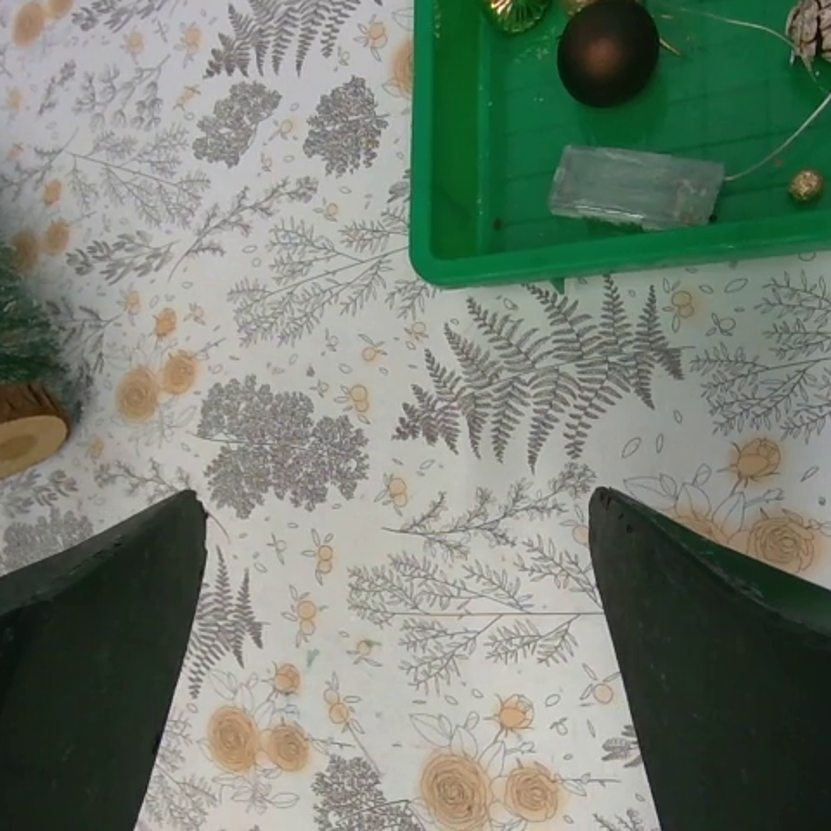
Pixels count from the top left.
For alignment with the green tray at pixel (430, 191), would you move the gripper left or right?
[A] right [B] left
A
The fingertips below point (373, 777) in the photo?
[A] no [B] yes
A
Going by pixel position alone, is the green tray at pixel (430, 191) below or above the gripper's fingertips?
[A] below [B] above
B
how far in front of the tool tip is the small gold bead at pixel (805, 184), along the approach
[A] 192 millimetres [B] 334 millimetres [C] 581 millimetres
A
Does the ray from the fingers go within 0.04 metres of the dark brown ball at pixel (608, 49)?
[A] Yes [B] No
B
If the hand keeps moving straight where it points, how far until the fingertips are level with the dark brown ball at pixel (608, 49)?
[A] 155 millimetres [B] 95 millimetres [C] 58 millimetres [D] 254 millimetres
D
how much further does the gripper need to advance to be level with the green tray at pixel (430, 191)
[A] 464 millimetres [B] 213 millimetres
B
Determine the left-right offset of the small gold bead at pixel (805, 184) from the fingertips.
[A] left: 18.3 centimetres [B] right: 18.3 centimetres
B
